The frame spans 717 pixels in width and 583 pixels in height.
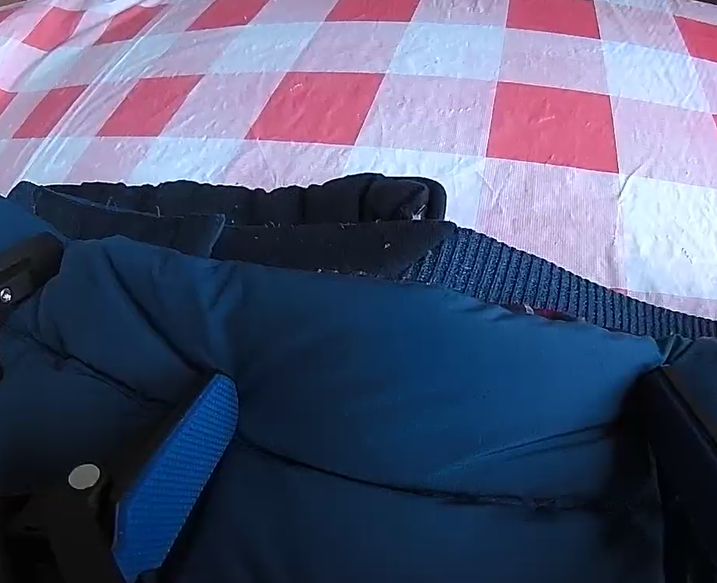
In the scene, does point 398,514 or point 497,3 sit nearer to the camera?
point 398,514

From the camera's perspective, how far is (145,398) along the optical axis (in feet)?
0.387

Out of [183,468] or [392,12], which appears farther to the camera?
[392,12]

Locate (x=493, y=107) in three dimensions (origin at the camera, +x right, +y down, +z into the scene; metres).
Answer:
(0.061, -0.085, 0.204)

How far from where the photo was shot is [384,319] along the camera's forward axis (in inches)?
4.22

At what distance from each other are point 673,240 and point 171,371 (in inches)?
6.87

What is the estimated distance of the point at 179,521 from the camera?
0.282 ft

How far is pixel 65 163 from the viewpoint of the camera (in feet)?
0.808

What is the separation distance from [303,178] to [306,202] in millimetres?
37

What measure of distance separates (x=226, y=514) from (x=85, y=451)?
0.149 feet

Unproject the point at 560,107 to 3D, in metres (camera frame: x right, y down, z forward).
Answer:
(0.092, -0.086, 0.198)

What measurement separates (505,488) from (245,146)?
18.5 cm

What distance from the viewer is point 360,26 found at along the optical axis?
26.0 centimetres

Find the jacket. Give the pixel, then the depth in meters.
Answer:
(405, 429), 0.099 meters

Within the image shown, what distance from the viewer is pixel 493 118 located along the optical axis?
200 mm

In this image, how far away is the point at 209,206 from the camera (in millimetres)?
175

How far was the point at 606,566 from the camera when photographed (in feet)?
0.267

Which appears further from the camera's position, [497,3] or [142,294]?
[497,3]
